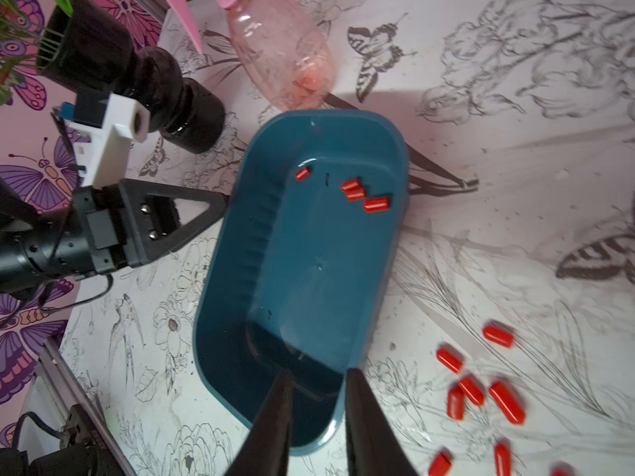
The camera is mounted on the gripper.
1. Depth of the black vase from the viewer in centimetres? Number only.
27.4
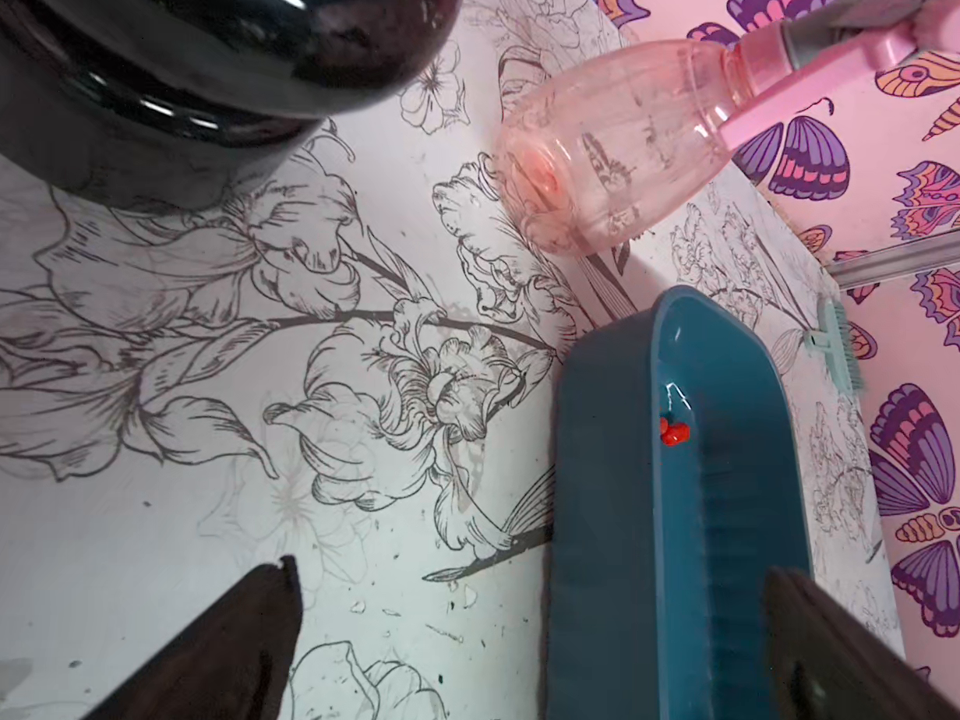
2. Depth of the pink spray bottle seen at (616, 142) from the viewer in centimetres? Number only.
22.6
